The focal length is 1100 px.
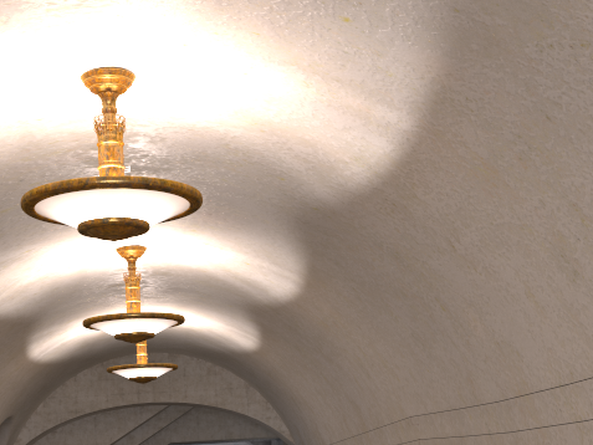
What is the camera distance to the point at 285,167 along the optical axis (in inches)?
302

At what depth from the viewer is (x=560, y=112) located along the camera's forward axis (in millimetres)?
4932

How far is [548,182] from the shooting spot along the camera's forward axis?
18.0 ft

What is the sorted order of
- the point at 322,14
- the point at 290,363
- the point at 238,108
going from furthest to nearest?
the point at 290,363, the point at 238,108, the point at 322,14

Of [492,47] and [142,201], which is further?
[142,201]

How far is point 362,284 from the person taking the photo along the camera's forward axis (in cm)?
941

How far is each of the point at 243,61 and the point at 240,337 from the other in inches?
400

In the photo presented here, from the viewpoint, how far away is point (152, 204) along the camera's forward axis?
19.6 feet

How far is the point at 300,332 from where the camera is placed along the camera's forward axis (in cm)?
1298

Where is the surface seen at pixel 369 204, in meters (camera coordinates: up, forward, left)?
(0.12, 7.57, -0.50)

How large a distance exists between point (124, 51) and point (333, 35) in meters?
1.25

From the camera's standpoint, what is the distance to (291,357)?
14802mm

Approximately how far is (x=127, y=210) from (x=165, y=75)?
2.94 ft

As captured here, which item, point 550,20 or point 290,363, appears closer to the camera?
point 550,20

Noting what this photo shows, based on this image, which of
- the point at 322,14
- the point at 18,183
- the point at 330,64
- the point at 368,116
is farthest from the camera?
the point at 18,183

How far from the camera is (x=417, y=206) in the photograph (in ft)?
23.1

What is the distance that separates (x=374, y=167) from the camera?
6.90m

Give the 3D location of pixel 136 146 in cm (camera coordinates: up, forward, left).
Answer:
(53, 770, 111)

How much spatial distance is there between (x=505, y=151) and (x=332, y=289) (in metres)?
4.81

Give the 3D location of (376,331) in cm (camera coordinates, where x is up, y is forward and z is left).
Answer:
(-102, 1027, -74)

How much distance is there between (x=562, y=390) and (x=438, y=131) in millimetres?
2006

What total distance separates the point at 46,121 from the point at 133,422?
48.2 ft

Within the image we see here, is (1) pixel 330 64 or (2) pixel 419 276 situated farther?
(2) pixel 419 276
